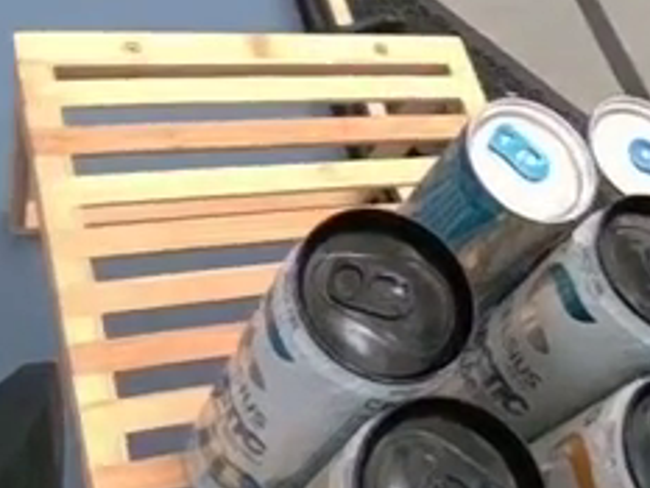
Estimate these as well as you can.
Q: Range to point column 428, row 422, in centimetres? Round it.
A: 23 centimeters or so.
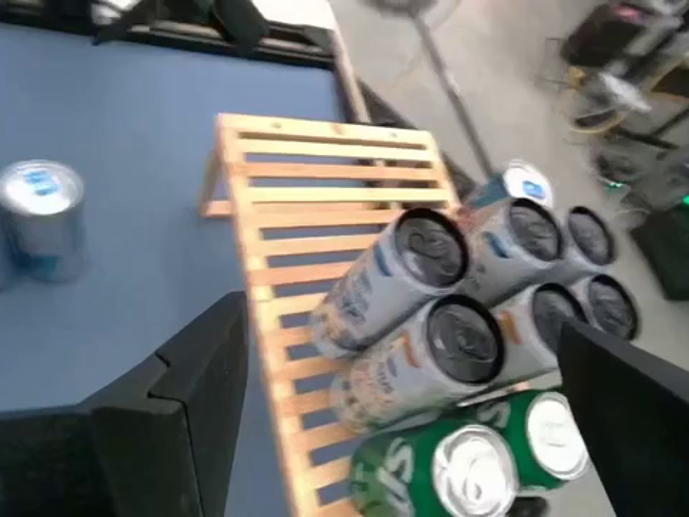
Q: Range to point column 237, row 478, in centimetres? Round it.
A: 47 centimeters or so.
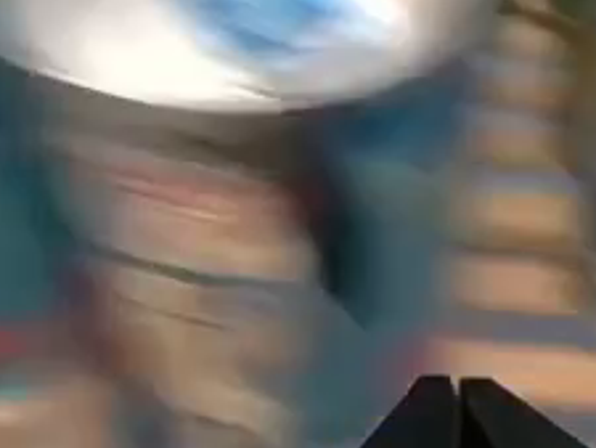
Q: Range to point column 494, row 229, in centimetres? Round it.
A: 24 centimeters or so.
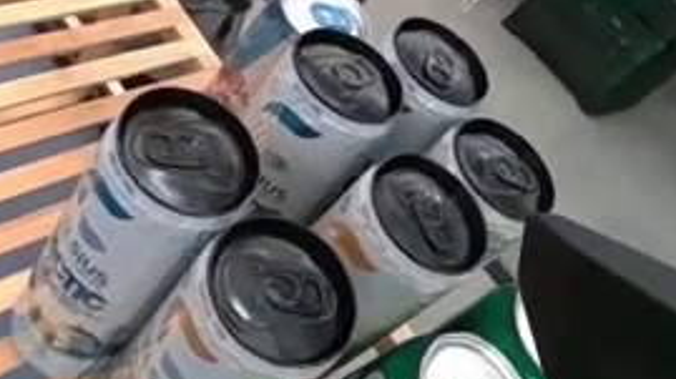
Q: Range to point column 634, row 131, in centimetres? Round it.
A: 283 centimeters or so.
